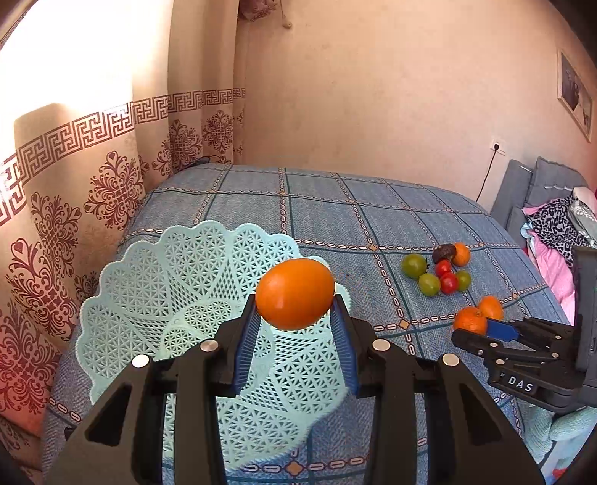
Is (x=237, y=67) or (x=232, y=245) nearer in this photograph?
(x=232, y=245)

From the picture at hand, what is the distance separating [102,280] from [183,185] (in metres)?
0.289

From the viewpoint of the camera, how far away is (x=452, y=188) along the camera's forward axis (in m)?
1.179

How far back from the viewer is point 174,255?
21.2cm

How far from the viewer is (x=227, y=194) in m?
0.385

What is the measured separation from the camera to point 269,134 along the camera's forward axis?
103.5cm

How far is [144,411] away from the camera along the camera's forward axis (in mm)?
43

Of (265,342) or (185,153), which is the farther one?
(185,153)

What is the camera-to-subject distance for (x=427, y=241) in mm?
355

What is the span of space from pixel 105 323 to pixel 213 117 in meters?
0.682

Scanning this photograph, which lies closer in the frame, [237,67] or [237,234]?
[237,234]

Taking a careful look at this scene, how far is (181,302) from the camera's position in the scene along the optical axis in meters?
0.209

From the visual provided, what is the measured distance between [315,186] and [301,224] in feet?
0.497

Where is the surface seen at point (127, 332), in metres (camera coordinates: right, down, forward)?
(-0.147, 0.078, 0.152)

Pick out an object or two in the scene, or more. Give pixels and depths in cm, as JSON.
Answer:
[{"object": "smooth orange", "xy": [295, 293], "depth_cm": 10.3}, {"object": "plain peach wall", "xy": [372, 88], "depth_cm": 89.4}, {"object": "mint lattice basket", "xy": [151, 298], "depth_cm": 18.9}, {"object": "bed", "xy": [334, 206], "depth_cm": 40.0}]

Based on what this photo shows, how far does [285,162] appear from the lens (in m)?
1.119

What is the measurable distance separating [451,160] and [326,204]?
1.148m

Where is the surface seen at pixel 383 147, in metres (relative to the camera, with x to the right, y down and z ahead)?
(0.429, -0.479, 1.065)
